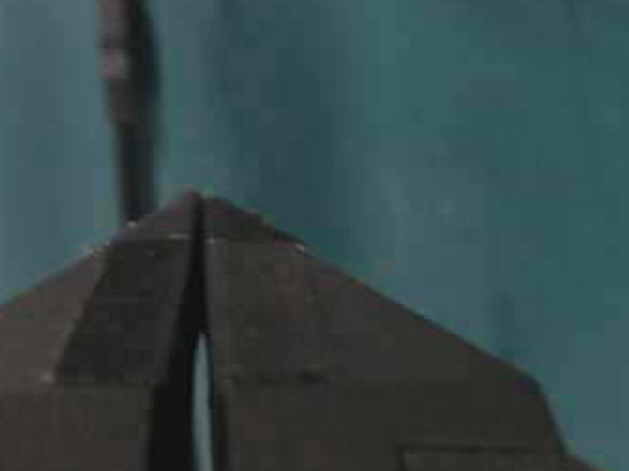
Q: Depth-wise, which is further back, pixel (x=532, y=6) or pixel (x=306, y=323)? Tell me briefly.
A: Looks like pixel (x=532, y=6).
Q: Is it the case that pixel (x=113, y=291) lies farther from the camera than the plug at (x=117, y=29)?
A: no
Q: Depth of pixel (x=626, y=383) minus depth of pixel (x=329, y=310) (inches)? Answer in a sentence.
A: Pixel (x=626, y=383) is farther by 9.0 inches.
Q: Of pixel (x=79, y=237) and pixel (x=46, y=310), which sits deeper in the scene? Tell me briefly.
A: Probably pixel (x=79, y=237).
